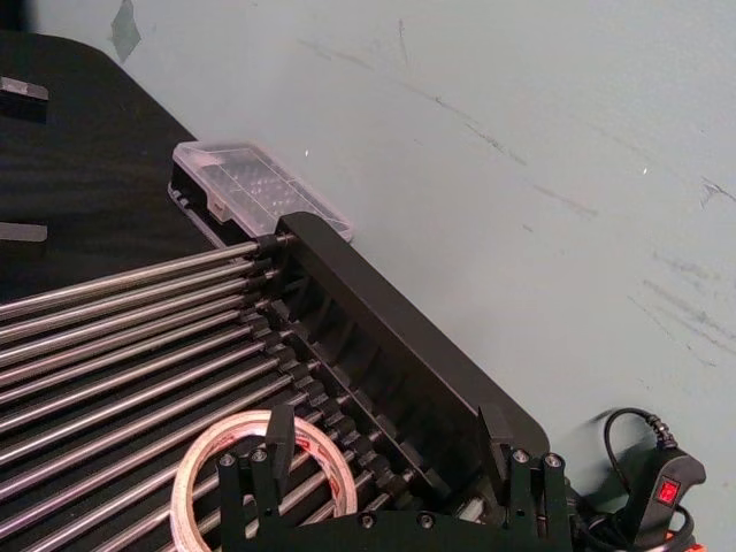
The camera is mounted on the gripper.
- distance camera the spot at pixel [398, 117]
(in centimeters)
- approximately 34.8 centimeters
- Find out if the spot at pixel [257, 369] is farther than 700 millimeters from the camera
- no
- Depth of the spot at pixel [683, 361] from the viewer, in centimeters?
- approximately 26.6 centimeters
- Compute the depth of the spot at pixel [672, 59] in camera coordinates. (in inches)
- approximately 9.1 inches
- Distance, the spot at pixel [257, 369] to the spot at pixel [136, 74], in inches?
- approximately 19.2 inches
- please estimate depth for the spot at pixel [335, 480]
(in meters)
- approximately 0.250 meters
